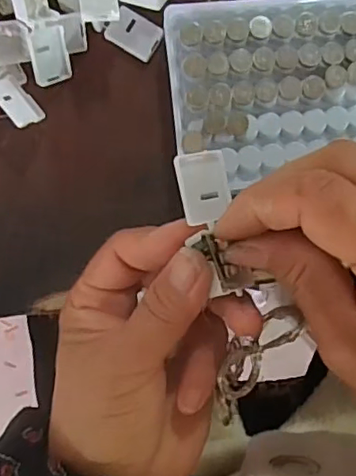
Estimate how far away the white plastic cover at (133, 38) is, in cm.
29.7
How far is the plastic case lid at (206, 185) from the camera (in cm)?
21.5
